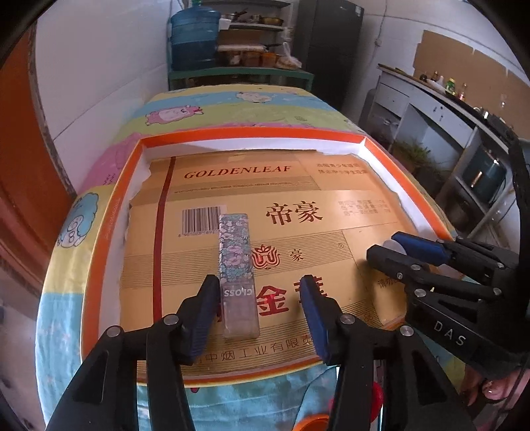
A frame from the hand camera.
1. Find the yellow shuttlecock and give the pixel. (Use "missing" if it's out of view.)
missing
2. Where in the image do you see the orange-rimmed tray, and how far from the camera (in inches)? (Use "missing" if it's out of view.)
(108, 212), 4.7 inches
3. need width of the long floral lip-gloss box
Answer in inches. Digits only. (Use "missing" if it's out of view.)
0.8
